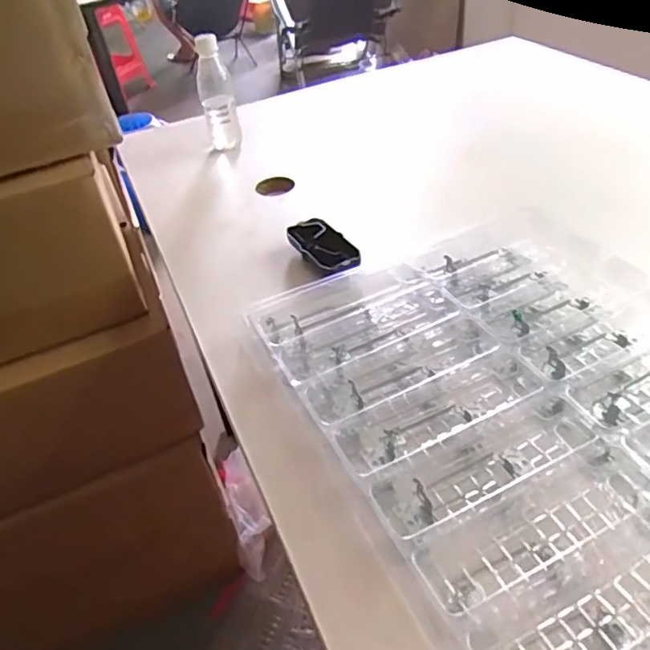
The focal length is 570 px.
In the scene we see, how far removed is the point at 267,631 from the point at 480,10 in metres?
2.32

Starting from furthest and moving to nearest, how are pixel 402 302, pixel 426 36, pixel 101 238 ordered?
pixel 426 36
pixel 101 238
pixel 402 302

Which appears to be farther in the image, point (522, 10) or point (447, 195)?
point (522, 10)

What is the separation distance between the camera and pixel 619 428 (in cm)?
42.1

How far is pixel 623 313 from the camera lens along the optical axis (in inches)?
19.61

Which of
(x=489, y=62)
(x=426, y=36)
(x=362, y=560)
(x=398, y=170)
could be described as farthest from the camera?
(x=426, y=36)

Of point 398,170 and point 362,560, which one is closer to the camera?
point 362,560

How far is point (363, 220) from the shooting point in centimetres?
78.4

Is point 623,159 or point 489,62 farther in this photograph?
point 489,62

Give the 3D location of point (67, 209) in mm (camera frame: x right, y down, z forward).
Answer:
(-291, -130, 642)

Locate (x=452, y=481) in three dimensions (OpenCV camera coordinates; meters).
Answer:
(0.091, 0.111, 0.406)

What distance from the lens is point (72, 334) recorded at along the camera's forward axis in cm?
75.8

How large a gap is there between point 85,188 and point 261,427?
0.34 m

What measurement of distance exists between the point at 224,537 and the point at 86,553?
24.7 cm

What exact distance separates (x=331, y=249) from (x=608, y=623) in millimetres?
449

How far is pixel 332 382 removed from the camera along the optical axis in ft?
1.59

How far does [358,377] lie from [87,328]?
44.3cm

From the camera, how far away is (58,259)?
693mm

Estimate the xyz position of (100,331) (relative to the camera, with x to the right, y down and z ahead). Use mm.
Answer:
(-300, 8, 760)

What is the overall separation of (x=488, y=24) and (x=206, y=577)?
2.28m

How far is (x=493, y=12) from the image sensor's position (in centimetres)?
226.1

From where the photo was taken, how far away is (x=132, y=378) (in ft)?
2.59

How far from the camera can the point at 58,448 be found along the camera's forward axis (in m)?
0.85
